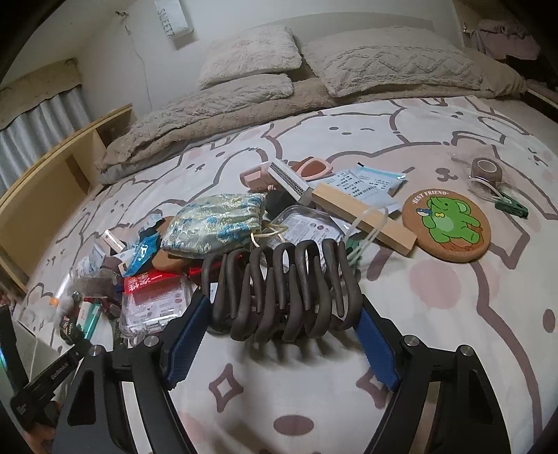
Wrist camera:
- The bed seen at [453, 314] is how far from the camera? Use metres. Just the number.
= 0.106
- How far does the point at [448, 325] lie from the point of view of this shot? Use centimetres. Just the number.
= 10.3
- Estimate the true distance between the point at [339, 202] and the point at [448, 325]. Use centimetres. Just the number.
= 13.0
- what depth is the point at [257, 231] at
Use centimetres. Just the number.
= 17.5
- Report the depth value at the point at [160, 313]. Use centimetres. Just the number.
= 15.2
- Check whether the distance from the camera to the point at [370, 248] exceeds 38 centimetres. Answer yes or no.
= no
